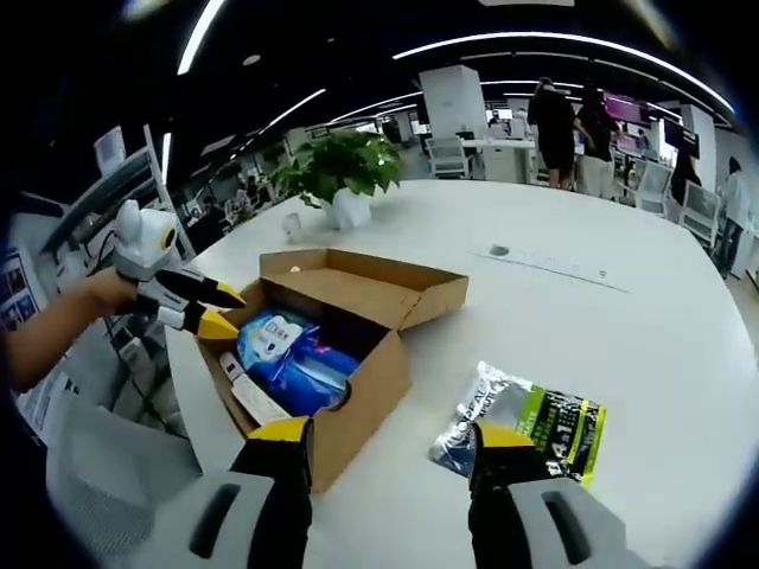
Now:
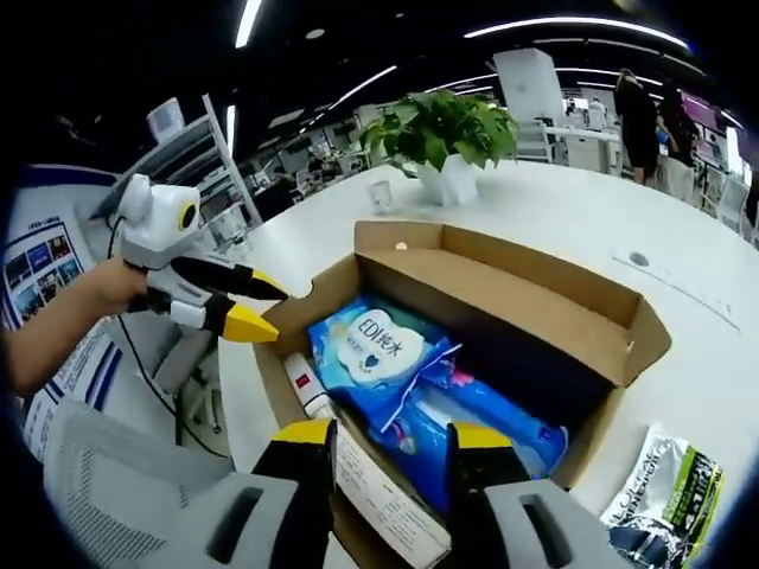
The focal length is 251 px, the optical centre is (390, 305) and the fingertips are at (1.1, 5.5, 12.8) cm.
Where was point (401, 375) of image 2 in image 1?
[286, 350]
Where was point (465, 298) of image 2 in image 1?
[320, 298]
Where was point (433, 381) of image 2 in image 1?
[301, 349]
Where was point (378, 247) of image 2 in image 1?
[278, 271]
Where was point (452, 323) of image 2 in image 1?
[314, 314]
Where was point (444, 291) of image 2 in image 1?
[310, 296]
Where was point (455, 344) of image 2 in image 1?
[315, 326]
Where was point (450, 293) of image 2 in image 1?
[313, 297]
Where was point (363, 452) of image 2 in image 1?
[261, 391]
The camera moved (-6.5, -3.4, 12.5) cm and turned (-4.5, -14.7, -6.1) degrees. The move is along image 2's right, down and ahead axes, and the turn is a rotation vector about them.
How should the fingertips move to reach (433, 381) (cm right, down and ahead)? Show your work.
In image 1: (301, 349)
Lens distortion: too large to triangulate
Estimated depth ≈ 17.8 cm
Right of the camera ≈ 3.2 cm
Down from the camera ≈ 5.6 cm
Offset = (right, down, depth) - fingertips = (3.2, 5.6, 17.8) - (1.1, 5.5, 12.8) = (2.1, 0.1, 5.0) cm
Between the fingers? no
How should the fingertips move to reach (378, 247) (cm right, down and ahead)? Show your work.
In image 1: (278, 271)
Lens distortion: too large to triangulate
Estimated depth ≈ 31.7 cm
Right of the camera ≈ -1.4 cm
Down from the camera ≈ -7.5 cm
Offset = (right, down, depth) - fingertips = (-1.4, -7.5, 31.7) - (1.1, 5.5, 12.8) = (-2.5, -13.0, 18.9) cm
Between the fingers? no
